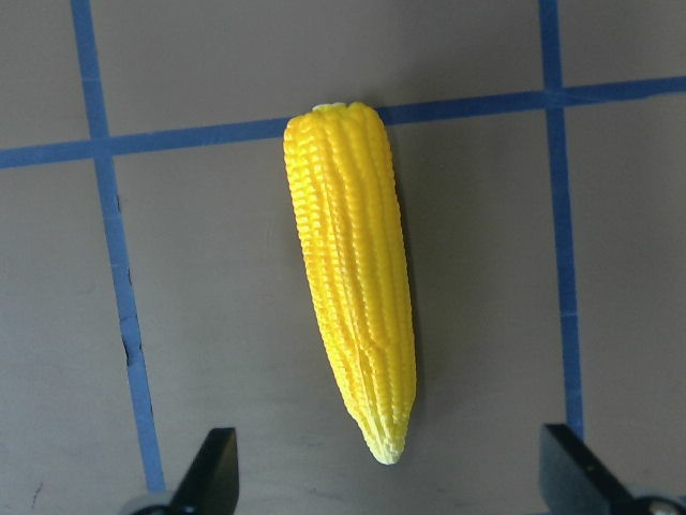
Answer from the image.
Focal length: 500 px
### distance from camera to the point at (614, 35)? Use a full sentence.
The distance from the camera to the point at (614, 35) is 256 mm.

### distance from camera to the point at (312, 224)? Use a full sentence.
The distance from the camera to the point at (312, 224) is 227 mm.

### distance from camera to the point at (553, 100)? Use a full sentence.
The distance from the camera to the point at (553, 100) is 259 mm.

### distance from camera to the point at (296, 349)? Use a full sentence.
The distance from the camera to the point at (296, 349) is 273 mm.

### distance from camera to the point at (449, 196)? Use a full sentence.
The distance from the camera to the point at (449, 196) is 265 mm.

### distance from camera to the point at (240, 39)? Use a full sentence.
The distance from the camera to the point at (240, 39) is 252 mm.

